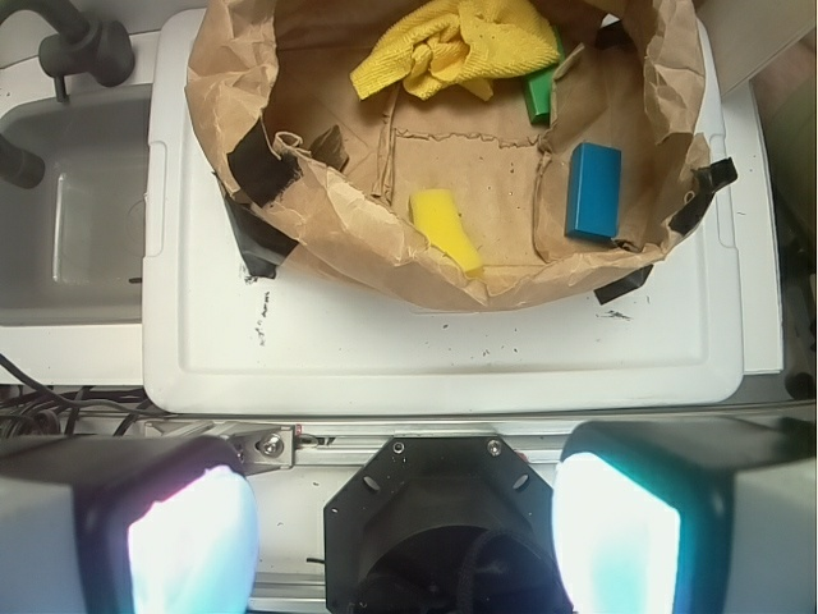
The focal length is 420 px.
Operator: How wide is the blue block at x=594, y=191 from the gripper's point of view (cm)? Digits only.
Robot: 3.3
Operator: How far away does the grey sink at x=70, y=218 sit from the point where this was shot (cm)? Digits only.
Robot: 36.4
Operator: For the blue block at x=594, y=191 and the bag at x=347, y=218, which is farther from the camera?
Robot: blue block
